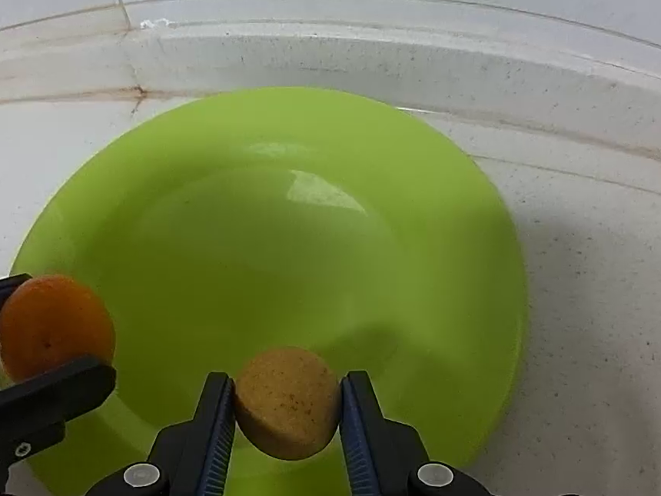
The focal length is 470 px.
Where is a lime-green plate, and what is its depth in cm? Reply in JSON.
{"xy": [243, 224], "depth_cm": 20.7}
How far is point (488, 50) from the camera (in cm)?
20.0
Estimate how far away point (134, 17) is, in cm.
25.5
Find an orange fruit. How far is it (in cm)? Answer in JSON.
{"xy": [51, 321], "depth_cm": 12.7}
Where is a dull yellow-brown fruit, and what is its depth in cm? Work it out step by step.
Position in the image: (286, 404)
Edges: (287, 347), (287, 459)
Apparent span = 459 - 347 = 112 px
Physical span ≈ 2.7 cm
Distance from the camera = focal length * physical span / apparent span = 470 * 2.7 / 112 = 11.3 cm
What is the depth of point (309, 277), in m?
0.188
